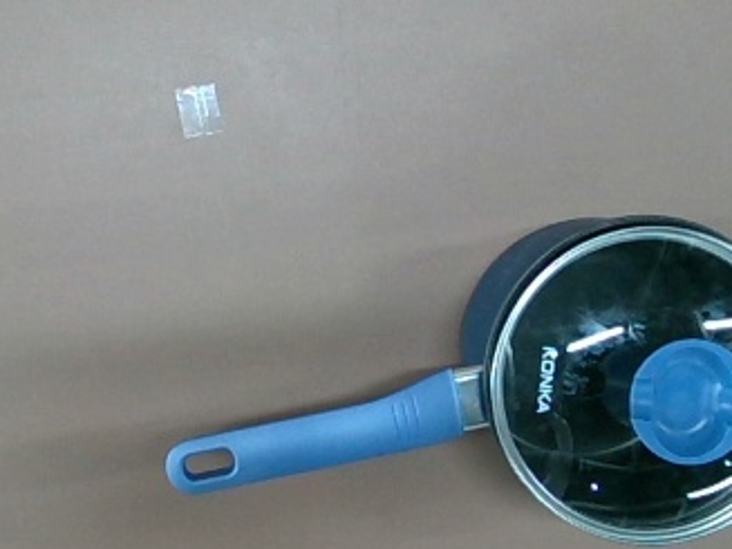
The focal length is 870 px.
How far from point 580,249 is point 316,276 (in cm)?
15.9

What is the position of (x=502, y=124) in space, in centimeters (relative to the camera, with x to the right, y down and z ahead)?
(8.3, -9.3, 54.9)

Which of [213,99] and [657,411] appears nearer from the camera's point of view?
[657,411]

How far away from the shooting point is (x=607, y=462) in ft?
1.625

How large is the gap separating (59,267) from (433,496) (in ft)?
0.912

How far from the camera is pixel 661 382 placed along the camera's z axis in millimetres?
443

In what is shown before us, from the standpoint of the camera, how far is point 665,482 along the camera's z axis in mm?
497

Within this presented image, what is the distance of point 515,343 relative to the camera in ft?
1.558

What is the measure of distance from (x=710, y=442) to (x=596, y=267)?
103mm

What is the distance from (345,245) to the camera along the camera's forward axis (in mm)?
543

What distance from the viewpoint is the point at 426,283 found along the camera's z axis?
0.552m

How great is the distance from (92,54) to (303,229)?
16.8 centimetres

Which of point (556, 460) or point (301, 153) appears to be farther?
point (301, 153)

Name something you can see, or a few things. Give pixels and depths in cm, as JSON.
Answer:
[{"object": "pot", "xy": [518, 278], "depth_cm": 48.2}, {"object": "lid", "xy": [574, 433], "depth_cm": 48.8}]

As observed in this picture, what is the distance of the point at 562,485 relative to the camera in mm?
489

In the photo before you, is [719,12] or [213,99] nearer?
[213,99]

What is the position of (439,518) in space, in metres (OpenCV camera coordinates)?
(0.046, 0.156, 0.569)

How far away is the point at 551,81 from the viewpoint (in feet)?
1.804
